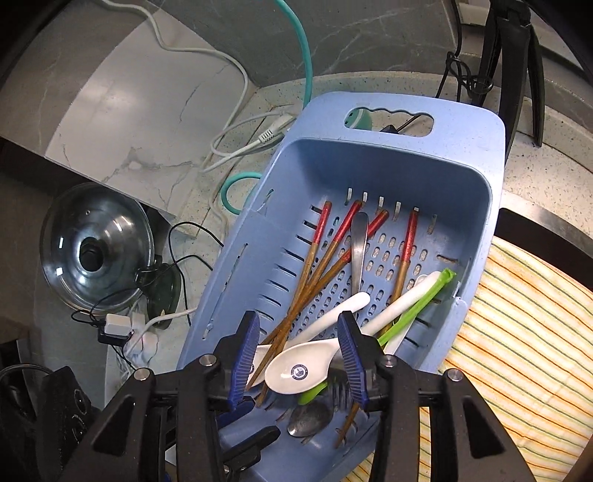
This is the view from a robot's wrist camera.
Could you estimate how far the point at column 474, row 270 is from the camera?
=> 9.1 cm
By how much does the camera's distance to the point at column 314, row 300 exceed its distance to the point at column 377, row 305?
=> 3.4 cm
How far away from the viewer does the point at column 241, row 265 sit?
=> 20.4 cm
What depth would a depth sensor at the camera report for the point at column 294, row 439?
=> 17.0 cm
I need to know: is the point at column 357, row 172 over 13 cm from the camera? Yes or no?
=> yes
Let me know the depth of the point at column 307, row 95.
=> 19.1 cm
